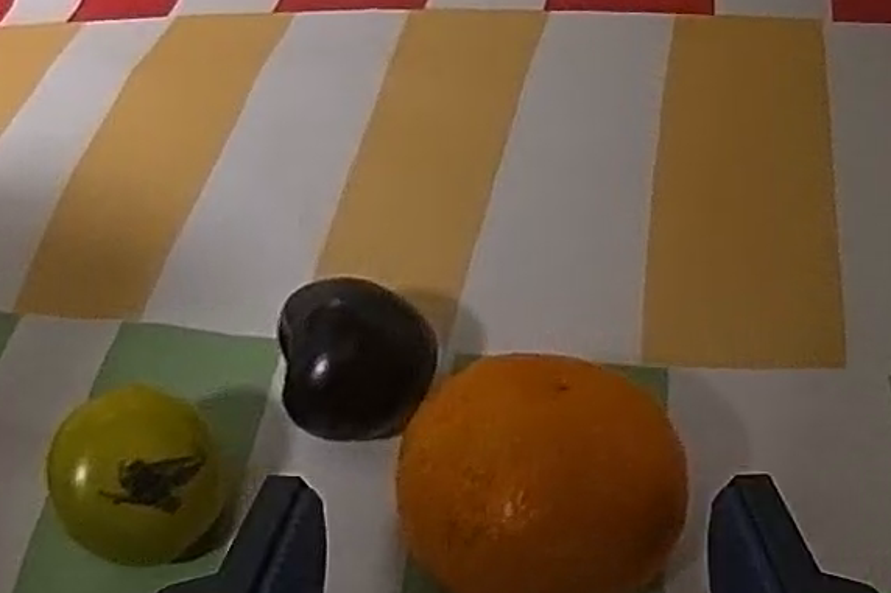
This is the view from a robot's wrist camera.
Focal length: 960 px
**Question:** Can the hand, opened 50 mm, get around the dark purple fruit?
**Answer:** yes

